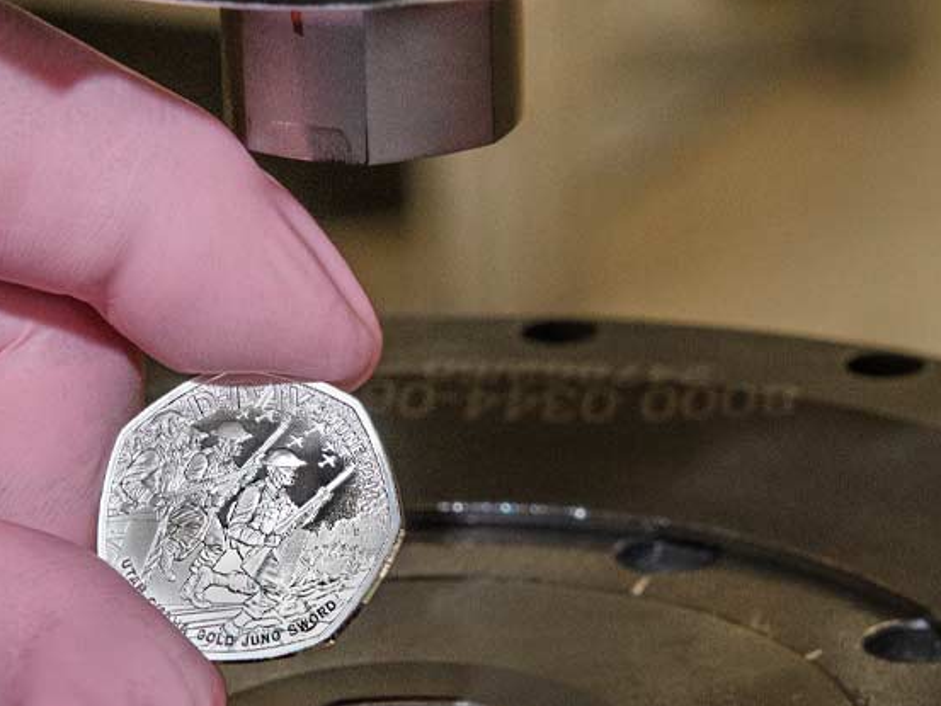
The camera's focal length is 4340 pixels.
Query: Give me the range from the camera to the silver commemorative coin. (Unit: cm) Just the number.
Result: 39.5
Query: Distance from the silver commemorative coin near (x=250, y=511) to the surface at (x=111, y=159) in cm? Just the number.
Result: 4.2
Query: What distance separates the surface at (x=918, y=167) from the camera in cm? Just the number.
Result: 55.0
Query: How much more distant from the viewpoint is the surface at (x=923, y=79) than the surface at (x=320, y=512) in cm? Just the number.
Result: 14.4
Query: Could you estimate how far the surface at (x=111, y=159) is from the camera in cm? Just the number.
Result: 36.8
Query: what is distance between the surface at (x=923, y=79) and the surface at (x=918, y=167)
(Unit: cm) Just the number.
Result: 1.4
